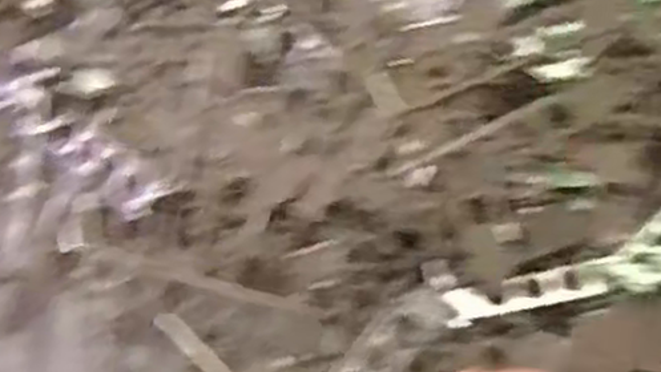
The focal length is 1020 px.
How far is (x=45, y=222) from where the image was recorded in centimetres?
43.2

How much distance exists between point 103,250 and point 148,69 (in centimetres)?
9.0

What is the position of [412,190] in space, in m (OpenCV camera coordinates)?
(0.034, 0.002, 0.426)

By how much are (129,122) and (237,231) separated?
0.07m

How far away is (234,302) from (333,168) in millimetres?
71

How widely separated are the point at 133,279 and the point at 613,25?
0.24 metres

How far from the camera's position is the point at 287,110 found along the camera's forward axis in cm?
44.4

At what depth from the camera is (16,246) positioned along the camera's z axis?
44.0cm

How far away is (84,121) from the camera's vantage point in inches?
17.80

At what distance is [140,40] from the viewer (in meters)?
0.46

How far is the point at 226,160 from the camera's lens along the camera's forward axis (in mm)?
438

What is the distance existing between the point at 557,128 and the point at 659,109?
53 mm

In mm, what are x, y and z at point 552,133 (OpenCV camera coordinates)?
(93, -22, 437)

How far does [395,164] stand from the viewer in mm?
430

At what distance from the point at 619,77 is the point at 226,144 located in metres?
0.17

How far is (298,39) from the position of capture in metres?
0.47

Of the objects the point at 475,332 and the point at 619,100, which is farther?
the point at 619,100

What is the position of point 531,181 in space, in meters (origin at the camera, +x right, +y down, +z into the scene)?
(0.083, -0.002, 0.428)

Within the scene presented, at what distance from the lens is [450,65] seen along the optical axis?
436 millimetres
